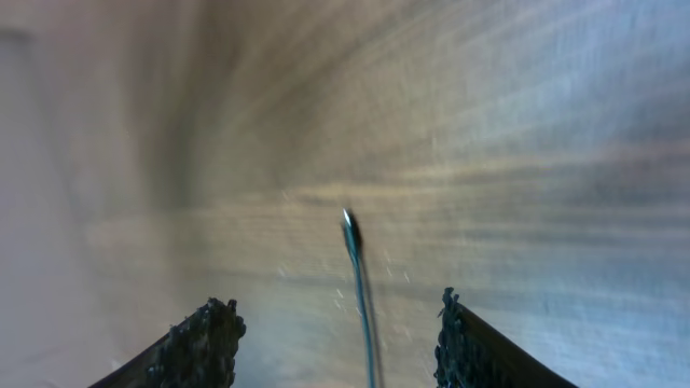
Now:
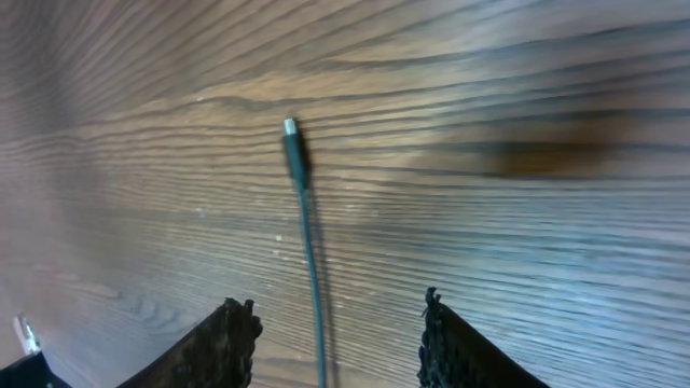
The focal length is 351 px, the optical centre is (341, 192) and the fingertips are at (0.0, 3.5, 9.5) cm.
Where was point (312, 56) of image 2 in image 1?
[360, 174]
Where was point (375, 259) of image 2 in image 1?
[409, 311]
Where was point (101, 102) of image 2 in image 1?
[214, 194]
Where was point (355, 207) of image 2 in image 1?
[393, 272]
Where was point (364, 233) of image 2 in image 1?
[400, 291]
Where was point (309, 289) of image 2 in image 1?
[362, 333]
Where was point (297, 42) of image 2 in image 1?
[350, 164]
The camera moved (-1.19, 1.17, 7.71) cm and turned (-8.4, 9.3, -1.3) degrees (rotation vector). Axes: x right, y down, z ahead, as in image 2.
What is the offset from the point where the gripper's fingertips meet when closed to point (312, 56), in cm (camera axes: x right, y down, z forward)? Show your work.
Match in image 1: (360, 174)
Lens distortion: small
With the camera's turn undone = (360, 174) rotated by (8.4, -9.3, 1.3) degrees = (304, 121)
Disparity in y = 121 − 56 = 65 px
Pixels from centre = 121 − 192 = -71 px
Depth = (focal length × move down − pixels from centre × move ahead) / disparity = (351 × 1.17 − (-71) × 7.71) / 65 = (410.67 − (-547.41)) / 65 = 958.08 / 65 = 14.7 cm
Right of the camera = (x − centre x) × depth / focal length = (312 − 341) × 14.7 / 351 = -1.2 cm
Down from the camera = (y − centre y) × depth / focal length = (56 − 192) × 14.7 / 351 = -5.7 cm
Offset = (right, down, depth) − fingertips = (-1.2, -5.7, 14.7) − (0.0, 3.5, 9.5) = (-1.2, -9.2, 5.2) cm
Between the fingers? no
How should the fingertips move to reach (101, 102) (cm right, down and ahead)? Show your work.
Match in image 1: (214, 194)
Lens distortion: small
With the camera's turn undone = (214, 194) rotated by (8.4, -9.3, 1.3) degrees = (144, 136)
Disparity in x = 144 − 101 = 43 px
Pixels from centre = 144 − 341 = -197 px
Depth = (focal length × move right − pixels from centre × move ahead) / disparity = (351 × (-1.19) − (-197) × 7.71) / 43 = (-417.69 − (-1518.87)) / 43 = 1101.18 / 43 = 25.6 cm
Right of the camera ≈ -17.7 cm
Down from the camera ≈ -6.6 cm
Offset = (right, down, depth) − fingertips = (-17.7, -6.6, 25.6) − (0.0, 3.5, 9.5) = (-17.7, -10.1, 16.1) cm
Between the fingers? no
